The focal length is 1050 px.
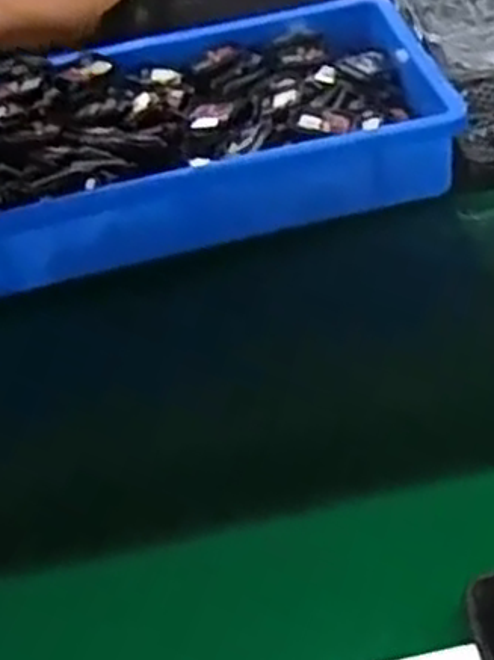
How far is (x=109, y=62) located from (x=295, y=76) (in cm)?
14.7

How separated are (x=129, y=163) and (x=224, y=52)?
0.183m

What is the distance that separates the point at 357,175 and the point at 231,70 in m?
0.178

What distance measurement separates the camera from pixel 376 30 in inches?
32.50

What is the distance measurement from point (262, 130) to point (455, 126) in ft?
0.418

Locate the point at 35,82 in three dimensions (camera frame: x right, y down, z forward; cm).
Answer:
(-15.7, -18.6, 81.0)

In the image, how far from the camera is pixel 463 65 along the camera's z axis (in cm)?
74.8

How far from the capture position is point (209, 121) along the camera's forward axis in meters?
0.727

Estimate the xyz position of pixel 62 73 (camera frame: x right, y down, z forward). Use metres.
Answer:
(-0.136, -0.192, 0.805)

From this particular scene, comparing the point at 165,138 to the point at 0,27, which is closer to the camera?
the point at 165,138

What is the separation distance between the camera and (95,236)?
0.683m

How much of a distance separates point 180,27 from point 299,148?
244 mm

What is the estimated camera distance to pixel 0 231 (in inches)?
26.57

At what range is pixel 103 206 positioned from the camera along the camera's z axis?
2.227ft

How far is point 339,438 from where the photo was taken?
48.41 inches

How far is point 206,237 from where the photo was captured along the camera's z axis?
0.700 metres

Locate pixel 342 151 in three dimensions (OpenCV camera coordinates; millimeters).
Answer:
(62, -115, 674)

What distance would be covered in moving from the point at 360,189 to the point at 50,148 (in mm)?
218

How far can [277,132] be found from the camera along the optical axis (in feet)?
2.245
